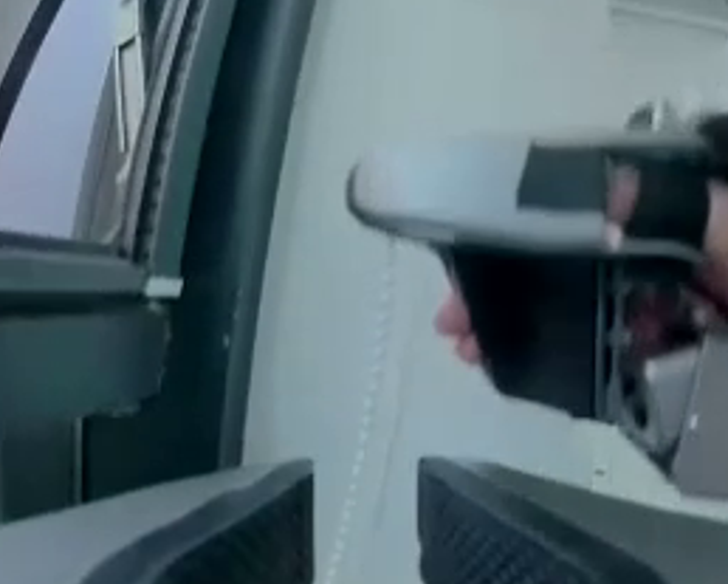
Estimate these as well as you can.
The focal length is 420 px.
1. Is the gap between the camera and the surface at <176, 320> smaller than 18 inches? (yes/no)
Yes
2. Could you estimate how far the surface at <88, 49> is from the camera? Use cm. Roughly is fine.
30 centimetres
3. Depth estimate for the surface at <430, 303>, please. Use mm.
285 millimetres
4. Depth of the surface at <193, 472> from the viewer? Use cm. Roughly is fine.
29 centimetres
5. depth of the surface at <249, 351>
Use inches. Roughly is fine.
12 inches
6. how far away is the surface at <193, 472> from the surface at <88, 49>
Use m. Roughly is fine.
0.36 metres
